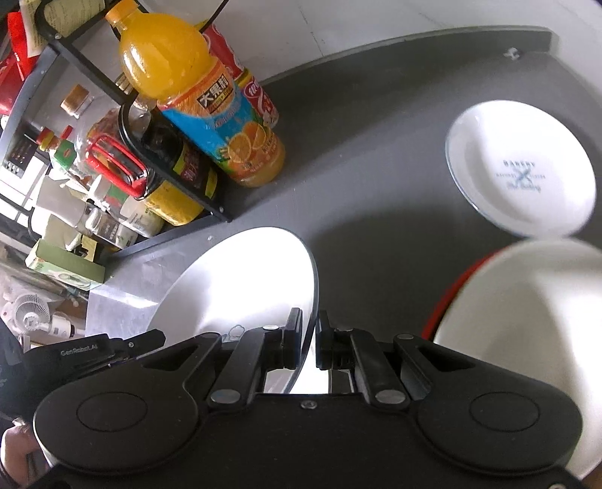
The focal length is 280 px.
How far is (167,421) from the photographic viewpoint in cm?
4.3

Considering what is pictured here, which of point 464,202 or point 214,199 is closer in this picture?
point 464,202

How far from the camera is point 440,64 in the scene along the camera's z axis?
1.075 ft

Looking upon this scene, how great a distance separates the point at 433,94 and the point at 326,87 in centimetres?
16.7

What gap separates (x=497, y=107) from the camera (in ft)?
0.788

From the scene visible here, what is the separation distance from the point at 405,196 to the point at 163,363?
0.277m

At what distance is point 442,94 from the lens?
1.023 ft

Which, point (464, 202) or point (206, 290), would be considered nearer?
point (206, 290)

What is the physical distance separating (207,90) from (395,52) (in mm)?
290

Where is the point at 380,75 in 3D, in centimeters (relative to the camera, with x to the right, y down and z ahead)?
(11.1, -27.4, 36.0)

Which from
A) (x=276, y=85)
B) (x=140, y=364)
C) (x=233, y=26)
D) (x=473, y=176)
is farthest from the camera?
(x=276, y=85)

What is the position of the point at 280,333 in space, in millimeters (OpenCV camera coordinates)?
(-11, 32, 101)

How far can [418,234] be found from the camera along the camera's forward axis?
0.869 feet

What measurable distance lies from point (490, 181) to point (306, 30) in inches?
12.57

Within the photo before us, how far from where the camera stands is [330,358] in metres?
0.094

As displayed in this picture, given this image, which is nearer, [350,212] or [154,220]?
[350,212]

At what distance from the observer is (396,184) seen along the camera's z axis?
0.292 meters

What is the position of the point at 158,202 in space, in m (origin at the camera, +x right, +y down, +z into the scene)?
(-0.190, -0.059, 0.304)

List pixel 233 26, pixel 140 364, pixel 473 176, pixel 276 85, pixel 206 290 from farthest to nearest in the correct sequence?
pixel 276 85
pixel 233 26
pixel 473 176
pixel 206 290
pixel 140 364

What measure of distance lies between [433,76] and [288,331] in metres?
0.421

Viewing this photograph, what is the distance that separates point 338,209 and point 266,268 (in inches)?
5.62

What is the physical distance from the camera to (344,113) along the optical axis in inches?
14.11

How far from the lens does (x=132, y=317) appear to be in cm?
38.3
